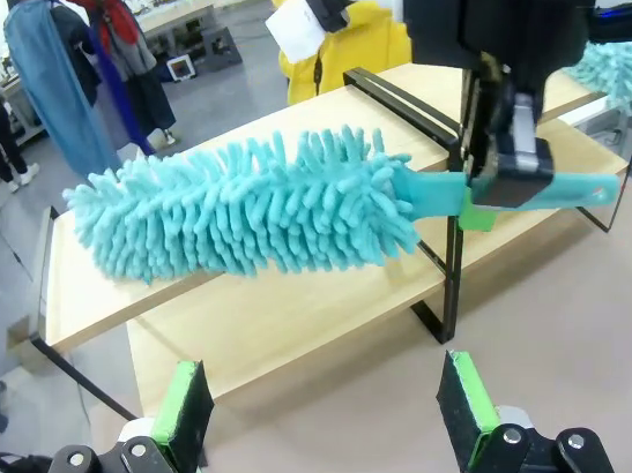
Can you see whether point (406,9) or point (331,245) is farther from the camera?
A. point (406,9)
B. point (331,245)
Answer: B
Say whether point (284,363) is located less than 9 in from the camera that shot this.
A. Yes
B. No
Answer: B
what is distance of point (555,315) to the camera
A. 22.9 in
B. 11.2 in
Answer: A
Given point (515,133) and point (264,217), return the one farther from the camera.
A. point (515,133)
B. point (264,217)
Answer: B
30 in: is point (87,216) farther than that from the camera?
A. No
B. Yes
Answer: A
